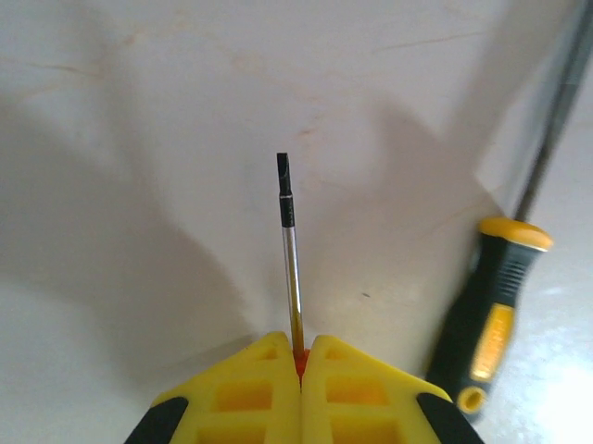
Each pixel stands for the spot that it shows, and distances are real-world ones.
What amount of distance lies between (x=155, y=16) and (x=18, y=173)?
0.04m

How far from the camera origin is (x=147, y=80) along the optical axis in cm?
7.7

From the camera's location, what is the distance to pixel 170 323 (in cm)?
9.1

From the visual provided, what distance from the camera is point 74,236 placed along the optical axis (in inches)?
3.22

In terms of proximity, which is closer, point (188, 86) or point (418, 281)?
point (188, 86)

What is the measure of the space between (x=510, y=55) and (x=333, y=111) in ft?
0.16

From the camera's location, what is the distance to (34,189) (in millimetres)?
78

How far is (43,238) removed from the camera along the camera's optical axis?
3.17 inches

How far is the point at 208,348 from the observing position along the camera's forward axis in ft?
0.31

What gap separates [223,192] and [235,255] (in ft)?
0.05

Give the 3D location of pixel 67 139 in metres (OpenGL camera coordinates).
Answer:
(-0.049, 0.018, -0.077)

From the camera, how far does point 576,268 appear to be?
0.11 m

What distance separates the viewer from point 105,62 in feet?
0.24

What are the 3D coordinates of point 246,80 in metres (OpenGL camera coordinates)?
(-0.011, 0.031, -0.081)

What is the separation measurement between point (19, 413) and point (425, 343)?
11.0 centimetres

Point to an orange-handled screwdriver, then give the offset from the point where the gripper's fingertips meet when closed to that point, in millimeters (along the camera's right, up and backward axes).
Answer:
(290, 250), offset (-3, 28, 2)
